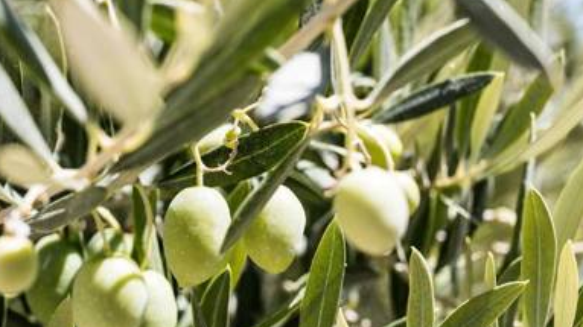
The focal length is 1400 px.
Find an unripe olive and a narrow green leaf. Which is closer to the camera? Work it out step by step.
Unripe olive: pixel (195, 234), depth ≈ 30.3 cm
Narrow green leaf: pixel (320, 317), depth ≈ 33.7 cm
Depths: 30.3 < 33.7
Closer to the camera: unripe olive
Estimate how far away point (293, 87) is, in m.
0.397
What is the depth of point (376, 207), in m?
0.272
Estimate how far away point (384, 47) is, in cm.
43.0
